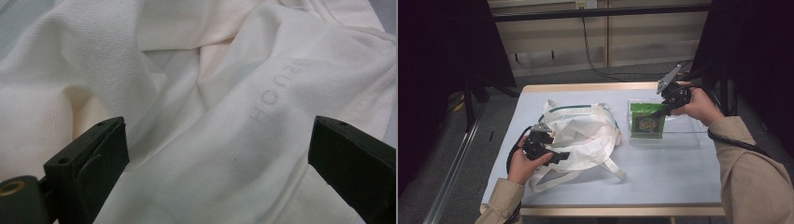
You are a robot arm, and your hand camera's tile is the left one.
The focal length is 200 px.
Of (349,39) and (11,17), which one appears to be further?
(349,39)

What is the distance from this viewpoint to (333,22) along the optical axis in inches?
6.33

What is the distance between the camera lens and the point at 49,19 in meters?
0.093

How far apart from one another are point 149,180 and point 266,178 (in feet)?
0.216

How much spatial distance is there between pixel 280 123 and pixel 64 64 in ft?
0.419

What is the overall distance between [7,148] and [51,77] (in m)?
0.044

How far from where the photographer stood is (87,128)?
12.5 centimetres

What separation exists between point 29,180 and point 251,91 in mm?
107

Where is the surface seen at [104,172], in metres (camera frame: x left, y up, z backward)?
(0.034, -0.022, -0.073)

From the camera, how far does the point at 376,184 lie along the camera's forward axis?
0.061 meters

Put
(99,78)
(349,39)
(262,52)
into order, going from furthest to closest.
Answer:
1. (262,52)
2. (349,39)
3. (99,78)

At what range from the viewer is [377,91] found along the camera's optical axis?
12.1cm

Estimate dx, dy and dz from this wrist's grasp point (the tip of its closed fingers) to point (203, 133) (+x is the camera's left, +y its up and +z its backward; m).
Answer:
(0.007, -0.005, -0.003)

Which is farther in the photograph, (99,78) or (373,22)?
(373,22)

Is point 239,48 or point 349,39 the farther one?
point 239,48

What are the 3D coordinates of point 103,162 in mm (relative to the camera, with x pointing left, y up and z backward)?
(34, -18, -71)

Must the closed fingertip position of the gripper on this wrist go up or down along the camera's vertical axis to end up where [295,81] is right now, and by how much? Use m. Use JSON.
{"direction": "up", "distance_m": 0.025}

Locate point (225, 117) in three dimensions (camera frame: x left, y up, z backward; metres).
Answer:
(-0.016, -0.003, -0.119)

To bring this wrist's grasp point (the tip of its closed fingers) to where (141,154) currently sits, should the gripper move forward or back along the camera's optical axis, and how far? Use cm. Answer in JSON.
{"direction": "forward", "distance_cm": 4.2}

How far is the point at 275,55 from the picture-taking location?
13.6 cm

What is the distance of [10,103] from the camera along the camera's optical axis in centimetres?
11.1

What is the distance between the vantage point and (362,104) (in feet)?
0.399

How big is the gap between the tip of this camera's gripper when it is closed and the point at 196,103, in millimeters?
67

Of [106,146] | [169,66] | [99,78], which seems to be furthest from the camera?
[169,66]

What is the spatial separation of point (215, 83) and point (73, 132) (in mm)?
109

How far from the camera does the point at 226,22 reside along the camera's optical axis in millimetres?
204

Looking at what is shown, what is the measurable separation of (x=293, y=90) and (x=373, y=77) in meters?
0.045
